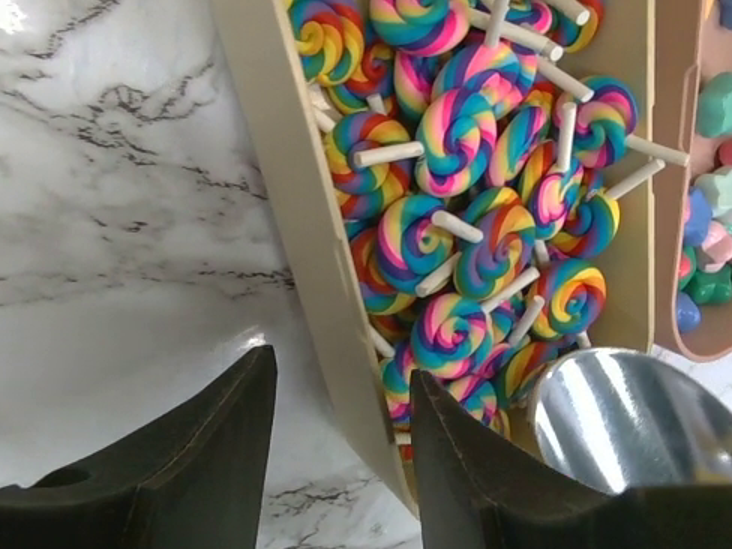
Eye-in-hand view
Camera-to-pixel (147,105) range? Tell me briefly.
Answer: Around 138 millimetres.
What is the depth value of pixel (437,35)? Tell me briefly.
Answer: The depth is 140 millimetres.
What's the range from the camera to pixel (696,317)? Tell me briefly.
Answer: Roughly 229 millimetres from the viewpoint.
Distance of pixel (453,272) relative to pixel (147,105)? Tell me briefly.
Answer: About 85 millimetres, straight-line.
From pixel (195,170), how far is pixel (696,317)? Tell me briefly.
Answer: The distance is about 195 millimetres.
How far would I have to move to get from pixel (602,485) to pixel (437,35) in a straight line? Tell me briefly.
Answer: They're about 130 millimetres apart.
What distance separates pixel (602,485) from the camera? Tell me briefly.
Answer: Its depth is about 165 millimetres.
